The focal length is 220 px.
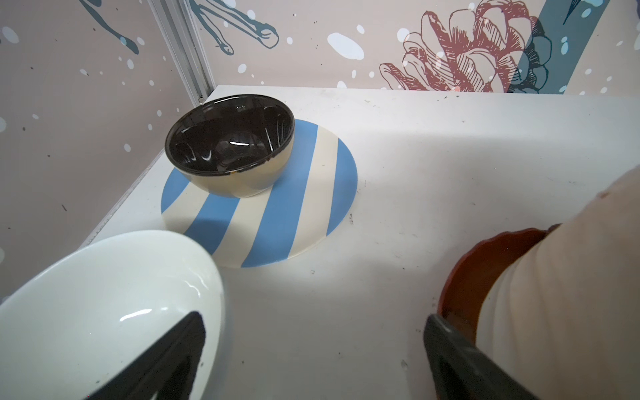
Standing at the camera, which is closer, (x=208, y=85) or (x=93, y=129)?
(x=93, y=129)

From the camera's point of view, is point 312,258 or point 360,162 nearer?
point 312,258

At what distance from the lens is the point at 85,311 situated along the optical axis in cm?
12.6

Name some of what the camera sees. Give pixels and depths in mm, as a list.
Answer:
- white bowl (103, 295): 130 mm

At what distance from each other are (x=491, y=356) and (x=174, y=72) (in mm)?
510

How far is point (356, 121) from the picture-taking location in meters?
0.32

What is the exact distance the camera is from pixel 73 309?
0.404ft

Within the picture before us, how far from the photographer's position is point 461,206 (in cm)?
21.9

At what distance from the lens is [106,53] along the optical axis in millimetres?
275

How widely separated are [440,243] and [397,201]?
51mm

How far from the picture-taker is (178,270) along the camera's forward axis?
0.13 metres

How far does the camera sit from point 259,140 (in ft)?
0.78

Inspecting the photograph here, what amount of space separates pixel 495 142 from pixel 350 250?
235 millimetres

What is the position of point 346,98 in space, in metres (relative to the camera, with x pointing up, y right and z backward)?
(0.145, 0.049, -0.358)

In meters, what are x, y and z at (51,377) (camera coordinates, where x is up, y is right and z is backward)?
(-0.088, -0.136, -0.116)

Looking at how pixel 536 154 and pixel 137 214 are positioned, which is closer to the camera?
pixel 137 214

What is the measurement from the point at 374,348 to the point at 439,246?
0.319ft

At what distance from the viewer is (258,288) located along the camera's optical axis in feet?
0.58
